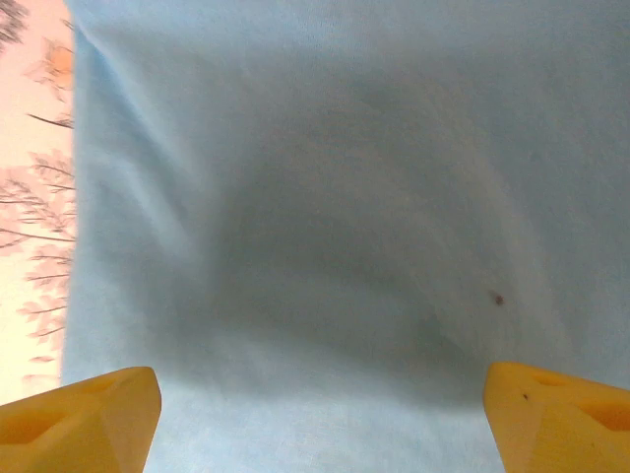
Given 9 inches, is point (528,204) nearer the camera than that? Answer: Yep
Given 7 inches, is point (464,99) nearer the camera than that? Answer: Yep
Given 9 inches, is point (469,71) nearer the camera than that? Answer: Yep
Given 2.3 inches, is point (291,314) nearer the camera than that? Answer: Nope
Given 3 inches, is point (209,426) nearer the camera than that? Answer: Nope
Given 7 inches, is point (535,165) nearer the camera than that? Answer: Yep
